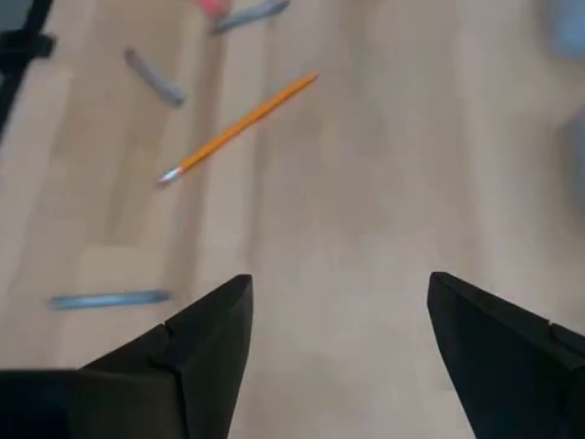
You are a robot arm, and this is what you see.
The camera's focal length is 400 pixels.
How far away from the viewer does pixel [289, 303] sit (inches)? 11.9 inches.
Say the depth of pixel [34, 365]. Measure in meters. 0.282 meters.
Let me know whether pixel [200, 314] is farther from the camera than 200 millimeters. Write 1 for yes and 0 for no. 0
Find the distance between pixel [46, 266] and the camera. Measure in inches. 12.1 inches.
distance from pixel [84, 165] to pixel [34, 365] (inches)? 6.4 inches.
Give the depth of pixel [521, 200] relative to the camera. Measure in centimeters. 34.1 centimeters.
